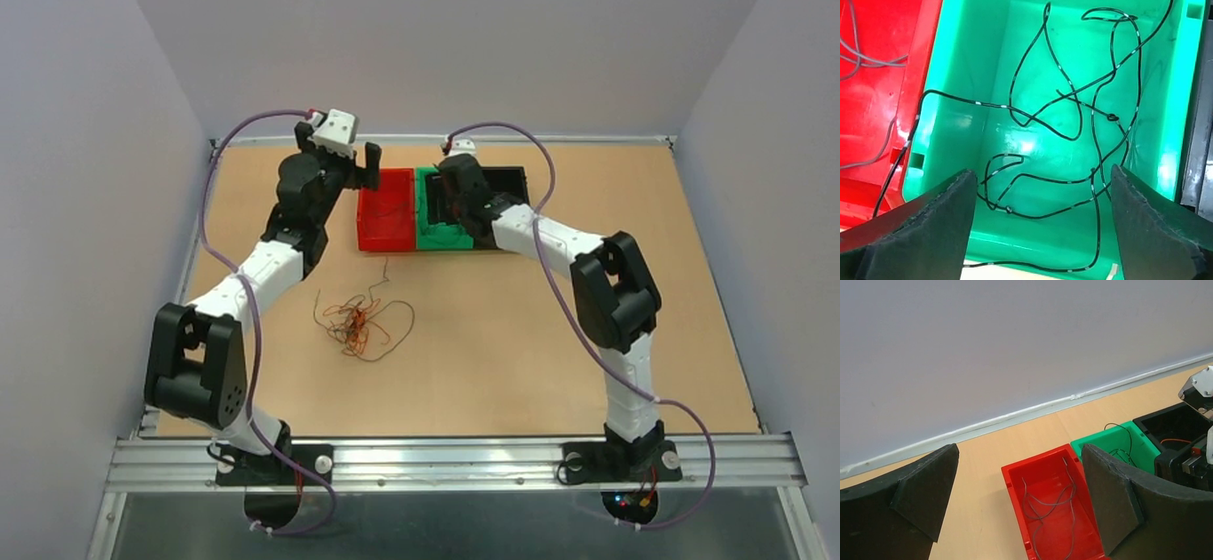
Out of the point at (969, 279) and the point at (1160, 123), which one is the farther away?

point at (969, 279)

Determine whether the point at (963, 227) is positioned at a distance of less than 10 inches from the camera. Reply YES or NO.

YES

I'm wondering how far the point at (853, 130) is from the point at (1160, 123). [inches] Digits only.

8.1

When you look at this picture and think about how far things are from the camera, which would you say is nearer, the point at (984, 23) or the point at (853, 130)?

point at (984, 23)

Which has the larger distance to the camera, the point at (1185, 53) or the point at (913, 207)?

point at (1185, 53)

In three-dimensional space, how far apart are the point at (1185, 53) and the point at (913, 207)? [inches] Digits only.

5.0

If you stretched a string from the point at (969, 279) straight to the point at (963, 227), how long would it be? [inches] Digits only.

4.9

